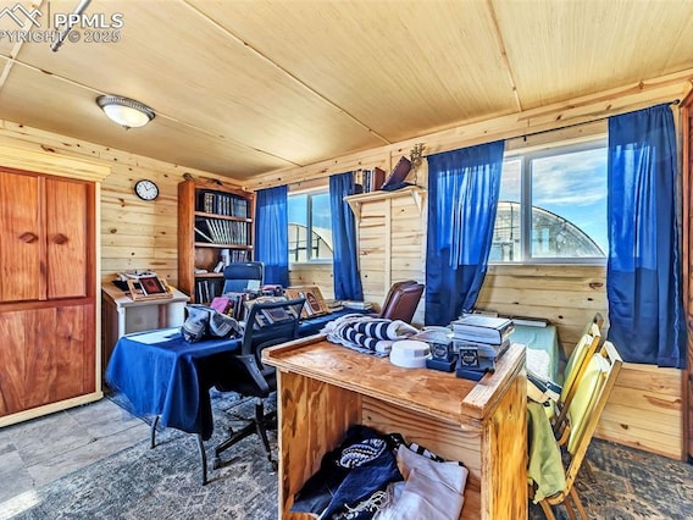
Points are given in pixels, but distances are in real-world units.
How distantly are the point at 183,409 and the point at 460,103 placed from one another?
8.99ft

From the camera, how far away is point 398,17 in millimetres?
1564

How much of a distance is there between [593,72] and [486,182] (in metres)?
0.92

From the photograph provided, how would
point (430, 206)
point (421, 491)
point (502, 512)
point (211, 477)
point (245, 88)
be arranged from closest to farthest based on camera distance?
point (502, 512) → point (421, 491) → point (211, 477) → point (245, 88) → point (430, 206)

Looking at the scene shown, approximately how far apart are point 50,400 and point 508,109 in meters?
4.30

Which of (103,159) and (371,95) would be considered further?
(103,159)

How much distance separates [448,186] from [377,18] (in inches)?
58.5

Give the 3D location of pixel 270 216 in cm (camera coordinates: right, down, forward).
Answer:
(-99, -57, 426)

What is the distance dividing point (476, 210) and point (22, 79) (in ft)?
11.0

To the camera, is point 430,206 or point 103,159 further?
point 103,159

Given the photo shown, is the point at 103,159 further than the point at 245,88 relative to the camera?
Yes

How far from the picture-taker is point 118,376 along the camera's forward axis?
2180 mm

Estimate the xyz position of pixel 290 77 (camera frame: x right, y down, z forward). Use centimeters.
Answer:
(-36, -120, 211)

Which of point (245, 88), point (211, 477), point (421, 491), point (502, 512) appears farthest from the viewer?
point (245, 88)

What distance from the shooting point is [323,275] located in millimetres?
3899

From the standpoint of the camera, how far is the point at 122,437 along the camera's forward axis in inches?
89.4

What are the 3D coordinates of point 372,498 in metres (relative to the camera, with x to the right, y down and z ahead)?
(0.09, 0.75, 1.00)

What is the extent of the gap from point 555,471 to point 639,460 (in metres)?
1.39

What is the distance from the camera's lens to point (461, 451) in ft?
3.61

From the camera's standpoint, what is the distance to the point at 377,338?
112 cm

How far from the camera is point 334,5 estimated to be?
1505 millimetres

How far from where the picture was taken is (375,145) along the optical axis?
330cm

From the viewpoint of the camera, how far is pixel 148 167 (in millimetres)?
3810
